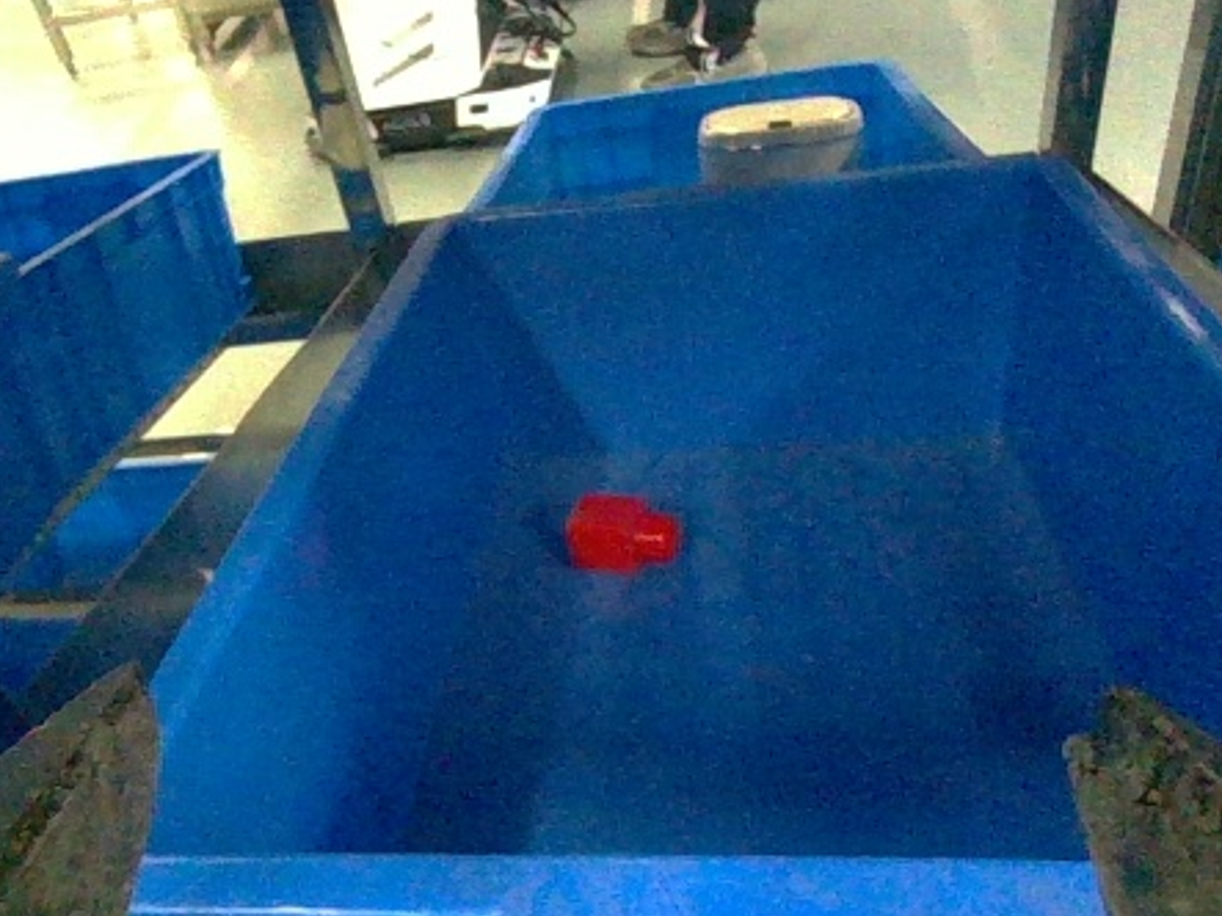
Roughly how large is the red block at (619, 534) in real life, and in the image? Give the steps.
Actual size: about 6.7 cm
Edges: (564, 528), (682, 541)
Apparent size = sqrt((682 - 564)^2 + (541 - 528)^2) = 119 px
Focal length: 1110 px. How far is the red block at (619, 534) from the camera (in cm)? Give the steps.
Depth = focal length * actual size / apparent size = 1110 * 6.7 / 119 = 62.5 cm
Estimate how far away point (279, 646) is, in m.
0.377
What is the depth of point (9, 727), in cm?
48.2
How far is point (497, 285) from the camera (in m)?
0.668
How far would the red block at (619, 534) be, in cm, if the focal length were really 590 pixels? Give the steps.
Depth = focal length * actual size / apparent size = 590 * 6.7 / 119 = 33.2 cm
